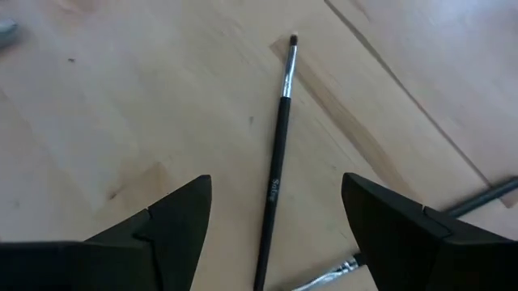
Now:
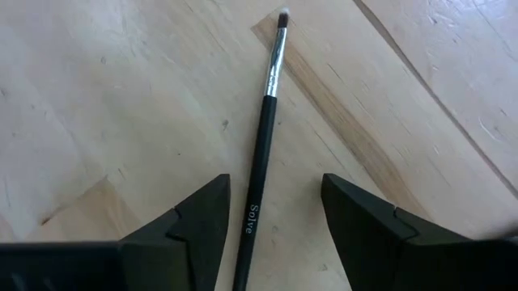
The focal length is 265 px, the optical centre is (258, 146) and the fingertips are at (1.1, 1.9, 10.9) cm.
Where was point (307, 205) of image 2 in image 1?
[317, 181]
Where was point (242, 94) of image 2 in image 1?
[263, 96]
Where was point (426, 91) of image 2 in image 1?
[404, 92]
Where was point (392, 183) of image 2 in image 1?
[383, 165]
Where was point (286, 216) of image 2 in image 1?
[299, 189]
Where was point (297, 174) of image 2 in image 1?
[307, 155]
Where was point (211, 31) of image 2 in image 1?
[239, 50]
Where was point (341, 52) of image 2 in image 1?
[338, 64]
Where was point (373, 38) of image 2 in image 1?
[362, 52]
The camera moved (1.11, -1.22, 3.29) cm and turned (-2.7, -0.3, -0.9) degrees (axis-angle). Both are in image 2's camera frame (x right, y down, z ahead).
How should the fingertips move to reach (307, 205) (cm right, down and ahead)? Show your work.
Match in image 1: (317, 181)
Lens distortion: small
Corrected for the turn = (317, 181) rotated by (2.7, 0.3, 0.9) degrees = (318, 169)
Shift in y = 169 - 205 = -36 px
Pixels from centre = 169 - 146 = 23 px
Depth = (focal length · move down - pixels from centre · move ahead) / shift = (265 · (-1.22) - 23 · 3.29) / (-36) = (-323.3 - 75.67) / (-36) = -398.97 / (-36) = 11.1 cm
Right of the camera = (x - centre x) · depth / focal length = (307 - 258) · 11.1 / 265 = 2.1 cm
Down from the camera = (y - centre y) · depth / focal length = (205 - 146) · 11.1 / 265 = 2.5 cm
From the fingertips = (right, down, depth) - fingertips = (2.1, 2.5, 11.1) - (1.1, 1.9, 10.9) = (1.0, 0.6, 0.2) cm
Between the fingers? yes
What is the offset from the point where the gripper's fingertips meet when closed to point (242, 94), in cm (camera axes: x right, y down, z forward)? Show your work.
Match in image 1: (263, 96)
Lens distortion: small
Corrected for the turn = (263, 96) rotated by (2.7, 0.3, 0.9) degrees = (265, 83)
Shift in x = 265 - 242 = 23 px
Pixels from centre = 265 - 258 = 7 px
Depth = (focal length · move right - pixels from centre · move ahead) / shift = (265 · 1.11 - 7 · 3.29) / 23 = (294.15 - 23.03) / 23 = 271.12 / 23 = 11.8 cm
Right of the camera = (x - centre x) · depth / focal length = (242 - 258) · 11.8 / 265 = -0.7 cm
Down from the camera = (y - centre y) · depth / focal length = (94 - 146) · 11.8 / 265 = -2.3 cm
From the fingertips = (right, down, depth) - fingertips = (-0.7, -2.3, 11.8) - (1.1, 1.9, 10.9) = (-1.8, -4.2, 0.9) cm
Between the fingers? no
